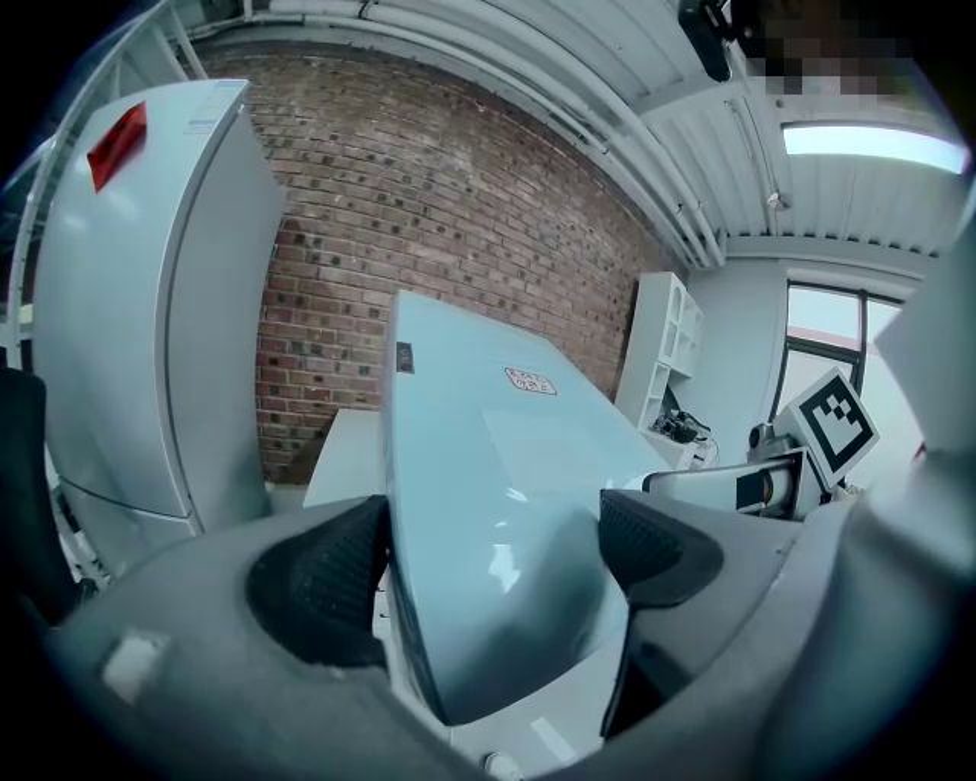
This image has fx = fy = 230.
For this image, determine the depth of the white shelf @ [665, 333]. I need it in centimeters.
132.8 cm.
